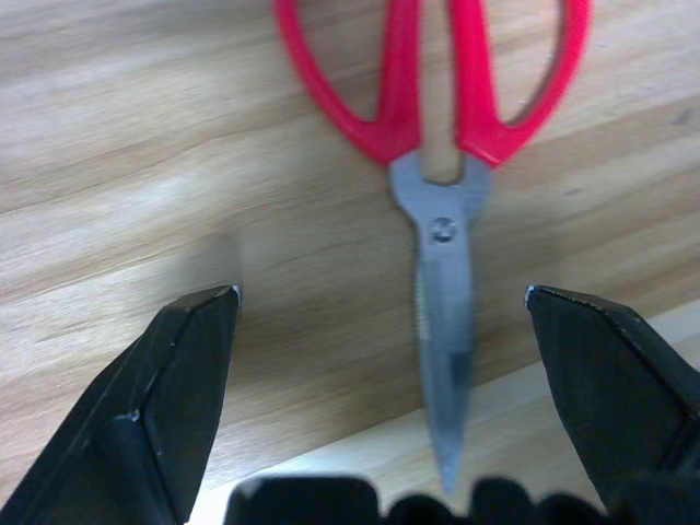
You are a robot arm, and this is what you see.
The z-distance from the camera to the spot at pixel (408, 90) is 11.5 cm.
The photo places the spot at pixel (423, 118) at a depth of 11.8 cm.
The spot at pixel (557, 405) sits 9.0 cm from the camera.
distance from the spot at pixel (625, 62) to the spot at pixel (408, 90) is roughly 6.9 cm
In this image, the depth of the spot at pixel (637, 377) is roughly 6.7 cm.
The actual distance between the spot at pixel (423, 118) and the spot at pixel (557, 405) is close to 7.8 cm.
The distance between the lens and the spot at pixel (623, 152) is 12.4 cm.
